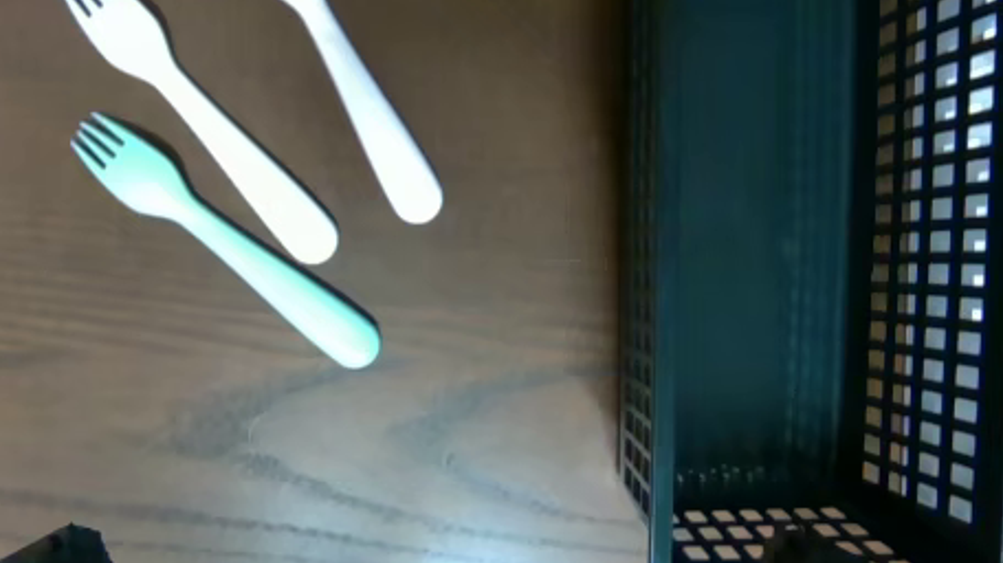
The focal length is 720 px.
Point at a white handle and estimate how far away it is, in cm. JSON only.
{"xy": [293, 214], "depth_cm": 30.7}
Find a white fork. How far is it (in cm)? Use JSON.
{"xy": [117, 20], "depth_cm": 29.6}
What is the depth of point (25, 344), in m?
0.31
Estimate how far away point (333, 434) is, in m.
0.32
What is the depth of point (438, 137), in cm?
31.0
